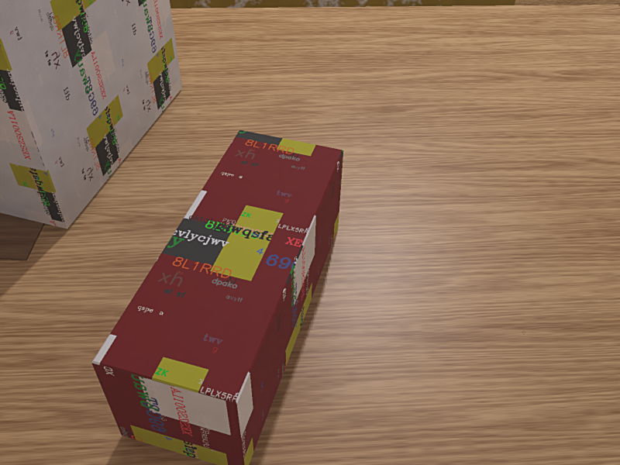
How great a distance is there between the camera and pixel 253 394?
0.307m

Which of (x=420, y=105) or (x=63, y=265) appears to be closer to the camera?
(x=63, y=265)

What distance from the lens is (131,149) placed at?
518 millimetres

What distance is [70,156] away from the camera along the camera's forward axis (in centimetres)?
43.8

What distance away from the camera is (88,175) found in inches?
18.31

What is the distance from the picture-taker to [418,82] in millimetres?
605

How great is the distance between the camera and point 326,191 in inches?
15.04

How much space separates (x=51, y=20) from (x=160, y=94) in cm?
16.4

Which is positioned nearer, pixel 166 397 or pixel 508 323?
pixel 166 397

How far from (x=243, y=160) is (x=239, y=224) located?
0.059 meters

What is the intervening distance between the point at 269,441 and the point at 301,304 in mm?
83

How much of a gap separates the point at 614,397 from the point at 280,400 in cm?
19.6

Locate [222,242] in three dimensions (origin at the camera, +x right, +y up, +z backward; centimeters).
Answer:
(-4.9, -0.5, -34.8)

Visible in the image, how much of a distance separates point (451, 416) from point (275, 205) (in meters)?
0.158

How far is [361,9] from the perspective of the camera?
0.711 metres

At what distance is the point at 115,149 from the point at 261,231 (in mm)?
199

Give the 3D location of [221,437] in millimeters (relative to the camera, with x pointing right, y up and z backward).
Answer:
(-44, -101, -309)

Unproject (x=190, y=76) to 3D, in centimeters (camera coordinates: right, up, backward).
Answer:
(-11.6, 15.1, -60.5)

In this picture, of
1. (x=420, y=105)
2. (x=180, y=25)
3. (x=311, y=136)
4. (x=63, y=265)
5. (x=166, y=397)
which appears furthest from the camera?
(x=180, y=25)

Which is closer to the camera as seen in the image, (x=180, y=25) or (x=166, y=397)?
(x=166, y=397)

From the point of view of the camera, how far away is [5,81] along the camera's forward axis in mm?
369

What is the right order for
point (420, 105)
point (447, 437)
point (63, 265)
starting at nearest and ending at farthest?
point (447, 437) < point (63, 265) < point (420, 105)

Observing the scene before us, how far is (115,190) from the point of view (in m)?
0.487
